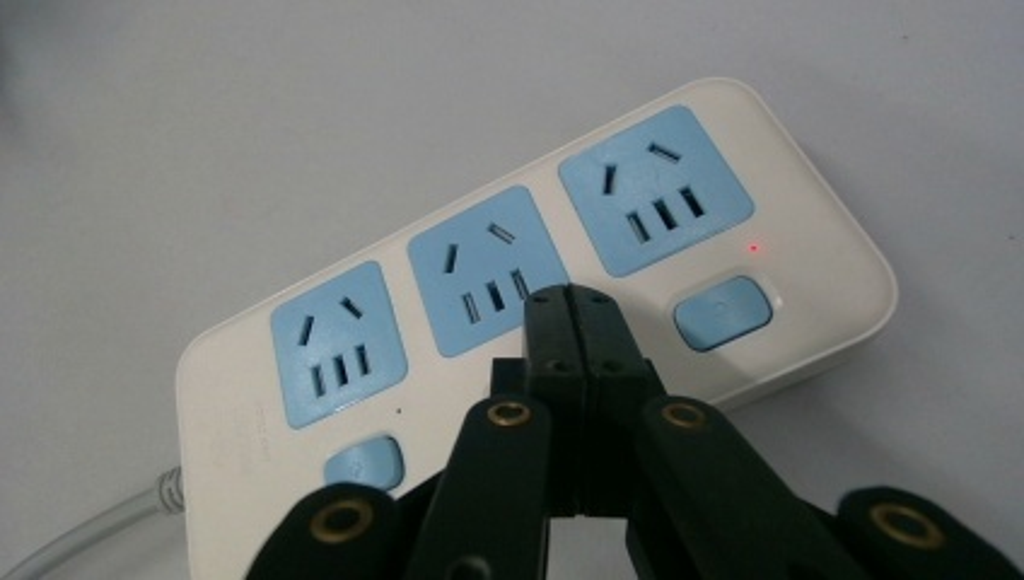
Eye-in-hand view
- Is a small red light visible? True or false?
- True.
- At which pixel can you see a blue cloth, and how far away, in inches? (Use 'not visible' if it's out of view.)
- not visible
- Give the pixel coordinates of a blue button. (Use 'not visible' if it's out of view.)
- <723, 312>
